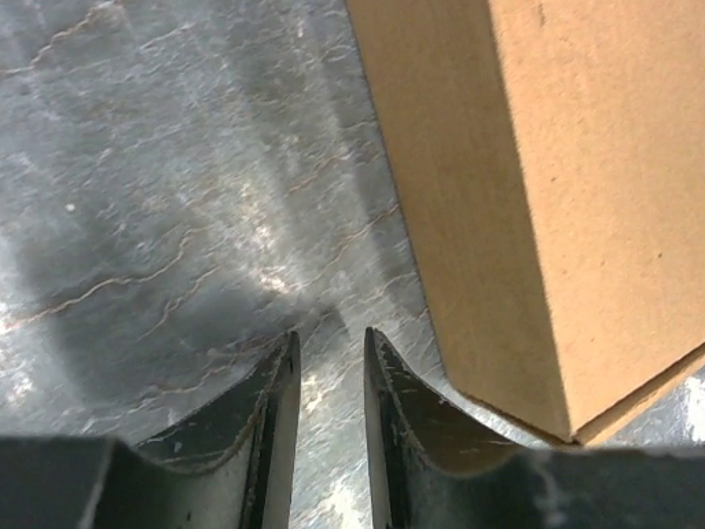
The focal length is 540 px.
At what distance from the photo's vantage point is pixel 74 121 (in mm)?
121

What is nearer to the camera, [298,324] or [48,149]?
[48,149]

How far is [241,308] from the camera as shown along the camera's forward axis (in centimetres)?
14.4

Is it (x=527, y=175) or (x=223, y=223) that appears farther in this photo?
(x=223, y=223)

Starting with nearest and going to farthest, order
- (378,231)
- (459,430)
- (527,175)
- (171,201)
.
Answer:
(459,430), (527,175), (171,201), (378,231)

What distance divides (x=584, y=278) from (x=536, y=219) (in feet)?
0.070

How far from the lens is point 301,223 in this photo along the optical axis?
14.9cm

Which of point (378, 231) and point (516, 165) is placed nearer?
point (516, 165)

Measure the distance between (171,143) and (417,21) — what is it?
65 mm

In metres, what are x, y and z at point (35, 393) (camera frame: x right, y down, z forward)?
(-0.075, 0.031, 0.124)

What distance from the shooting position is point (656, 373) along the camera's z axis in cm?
14.3

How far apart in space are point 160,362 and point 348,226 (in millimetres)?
63

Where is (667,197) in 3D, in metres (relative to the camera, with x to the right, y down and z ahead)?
(0.078, -0.017, 0.136)

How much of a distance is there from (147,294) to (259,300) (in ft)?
0.095

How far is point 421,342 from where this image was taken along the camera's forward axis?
0.172 meters

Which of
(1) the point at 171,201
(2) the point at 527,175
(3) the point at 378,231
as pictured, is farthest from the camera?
(3) the point at 378,231

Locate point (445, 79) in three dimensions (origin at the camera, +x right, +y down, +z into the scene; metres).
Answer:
(0.021, -0.041, 0.122)

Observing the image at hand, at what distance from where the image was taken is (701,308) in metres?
0.148

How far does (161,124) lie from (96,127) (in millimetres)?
15

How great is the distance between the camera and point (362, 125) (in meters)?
0.153

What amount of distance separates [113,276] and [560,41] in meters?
0.113

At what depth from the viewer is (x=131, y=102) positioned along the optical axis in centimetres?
12.5

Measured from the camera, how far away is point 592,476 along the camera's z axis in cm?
3.2
